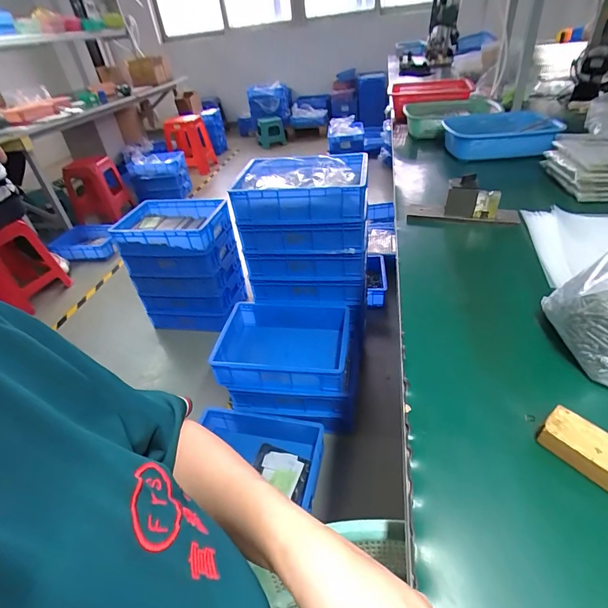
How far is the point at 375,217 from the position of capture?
2.384 meters

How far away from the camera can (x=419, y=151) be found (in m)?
1.101

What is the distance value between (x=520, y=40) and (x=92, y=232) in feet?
8.094

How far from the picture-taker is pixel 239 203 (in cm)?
110.1

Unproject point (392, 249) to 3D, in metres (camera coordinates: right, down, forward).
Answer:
(0.457, -0.281, 1.894)

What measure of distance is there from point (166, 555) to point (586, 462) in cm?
35.8

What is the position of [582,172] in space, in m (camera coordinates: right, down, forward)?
(0.553, -0.260, 0.730)

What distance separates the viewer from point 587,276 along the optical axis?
0.424m

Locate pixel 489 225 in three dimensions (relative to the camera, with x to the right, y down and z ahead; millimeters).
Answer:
(360, -152, 712)

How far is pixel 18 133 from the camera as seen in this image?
2.014 m

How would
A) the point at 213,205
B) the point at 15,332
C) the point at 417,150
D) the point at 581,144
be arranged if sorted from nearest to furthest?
the point at 15,332 < the point at 581,144 < the point at 417,150 < the point at 213,205

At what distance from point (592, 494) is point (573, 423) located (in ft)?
0.198

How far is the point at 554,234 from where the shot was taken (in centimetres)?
70.5

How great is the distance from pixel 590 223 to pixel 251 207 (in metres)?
0.816

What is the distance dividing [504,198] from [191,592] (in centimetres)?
105.5

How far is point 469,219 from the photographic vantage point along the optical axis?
28.40 inches

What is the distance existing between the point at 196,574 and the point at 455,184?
0.724 m

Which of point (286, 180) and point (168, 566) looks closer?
point (168, 566)

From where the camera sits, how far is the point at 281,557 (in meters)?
0.218

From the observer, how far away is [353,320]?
1.293m

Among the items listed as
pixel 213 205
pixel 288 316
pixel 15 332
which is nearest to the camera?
pixel 15 332

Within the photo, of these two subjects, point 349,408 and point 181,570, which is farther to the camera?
point 349,408
